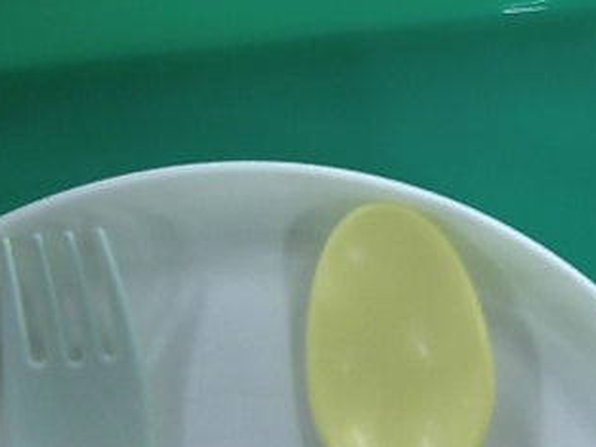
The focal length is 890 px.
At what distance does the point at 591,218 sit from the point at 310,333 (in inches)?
2.41

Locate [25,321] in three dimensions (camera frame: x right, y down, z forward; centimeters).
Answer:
(-4.7, 1.7, 16.4)

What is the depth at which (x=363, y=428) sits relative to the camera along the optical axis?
0.159 m

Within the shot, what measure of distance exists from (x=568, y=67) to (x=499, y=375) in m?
0.063

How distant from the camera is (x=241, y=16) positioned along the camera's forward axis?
168 millimetres

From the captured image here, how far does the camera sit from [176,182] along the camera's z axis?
0.156m

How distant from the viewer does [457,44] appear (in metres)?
0.174

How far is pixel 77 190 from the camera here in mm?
157

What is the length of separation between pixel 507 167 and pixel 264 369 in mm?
61

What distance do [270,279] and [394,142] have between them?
3.6 centimetres

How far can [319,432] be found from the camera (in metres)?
0.161

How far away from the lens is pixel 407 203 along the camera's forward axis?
0.515 ft

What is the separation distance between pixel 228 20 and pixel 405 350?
0.229ft

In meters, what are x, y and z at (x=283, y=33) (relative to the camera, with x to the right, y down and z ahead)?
(-0.003, -0.037, 0.173)

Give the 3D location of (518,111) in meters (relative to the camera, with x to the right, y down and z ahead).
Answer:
(0.044, -0.022, 0.174)

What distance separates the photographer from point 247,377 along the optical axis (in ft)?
0.558

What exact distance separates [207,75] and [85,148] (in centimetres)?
2.7

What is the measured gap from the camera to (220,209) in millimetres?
161
